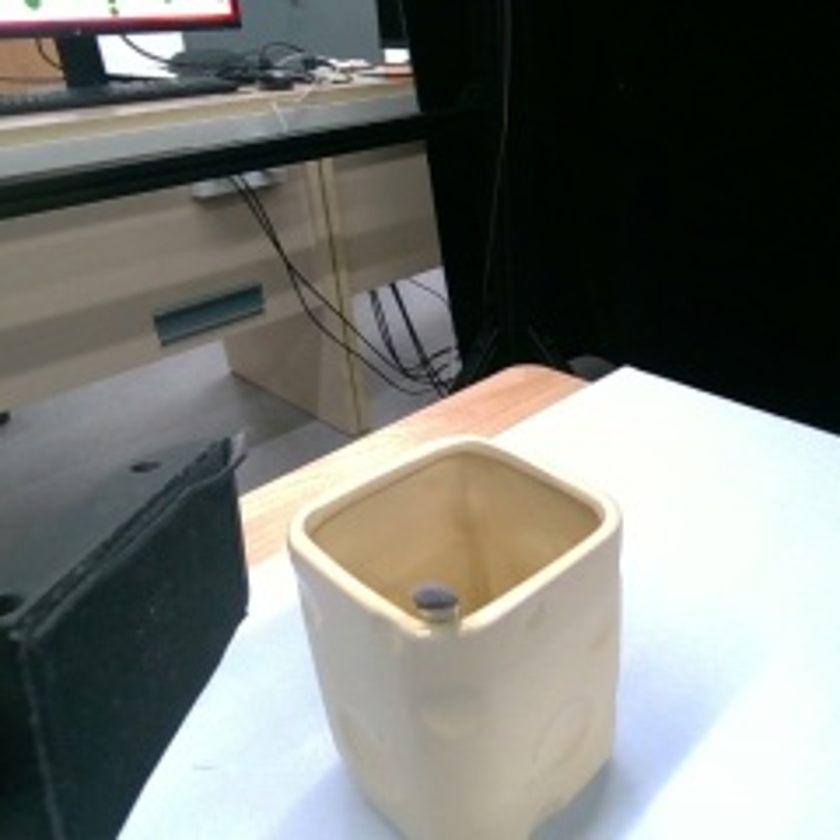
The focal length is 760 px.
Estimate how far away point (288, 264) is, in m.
1.418
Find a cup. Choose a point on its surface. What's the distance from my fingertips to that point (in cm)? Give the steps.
Where the fingertips would meet: at (580, 470), depth ≈ 11.4 cm
Cup: at (460, 652), depth ≈ 18.8 cm
Ahead = object depth - fingertip depth = 18.8 - 11.4 = 7.4 cm
Right of the fingertips ≈ -2.3 cm
Down from the fingertips ≈ 5.0 cm
Straight-line distance = √(ahead² + right² + down²) = √(7.4² + (-2.3)² + 5.0²) = 9.2 cm
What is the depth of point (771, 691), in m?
0.300
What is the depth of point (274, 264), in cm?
149.5
